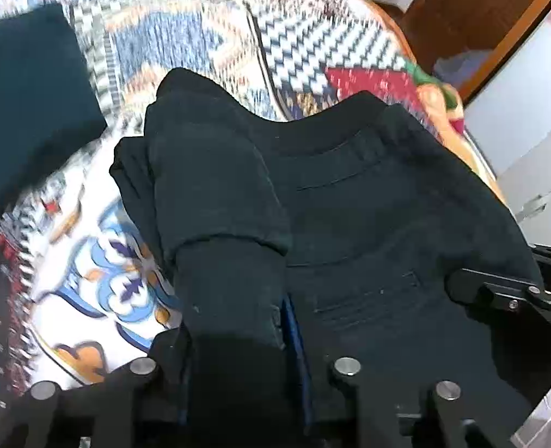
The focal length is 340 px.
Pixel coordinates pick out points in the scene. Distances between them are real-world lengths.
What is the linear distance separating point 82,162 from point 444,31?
2.311m

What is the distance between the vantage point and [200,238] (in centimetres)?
11.3

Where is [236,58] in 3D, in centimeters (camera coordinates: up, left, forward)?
(17.4, 3.8, 32.1)

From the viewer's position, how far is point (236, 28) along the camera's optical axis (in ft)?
1.098

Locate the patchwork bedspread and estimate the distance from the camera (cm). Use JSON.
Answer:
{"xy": [158, 31], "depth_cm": 28.6}

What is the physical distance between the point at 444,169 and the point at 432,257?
0.058 metres

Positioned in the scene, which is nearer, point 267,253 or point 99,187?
point 267,253

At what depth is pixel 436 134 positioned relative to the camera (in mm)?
435

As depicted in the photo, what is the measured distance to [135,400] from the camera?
0.063 metres

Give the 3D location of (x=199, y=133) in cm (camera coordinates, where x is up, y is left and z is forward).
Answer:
(4.0, 3.3, 14.2)

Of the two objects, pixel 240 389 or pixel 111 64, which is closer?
pixel 240 389

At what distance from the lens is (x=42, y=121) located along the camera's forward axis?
0.217 m

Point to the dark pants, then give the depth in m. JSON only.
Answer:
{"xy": [381, 217], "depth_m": 0.179}

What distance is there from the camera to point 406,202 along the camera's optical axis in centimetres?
18.4

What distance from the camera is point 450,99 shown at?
480mm

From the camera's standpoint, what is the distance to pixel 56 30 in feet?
0.994

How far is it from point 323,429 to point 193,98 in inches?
5.92

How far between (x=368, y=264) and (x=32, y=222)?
22.6 centimetres

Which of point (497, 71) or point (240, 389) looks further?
point (497, 71)
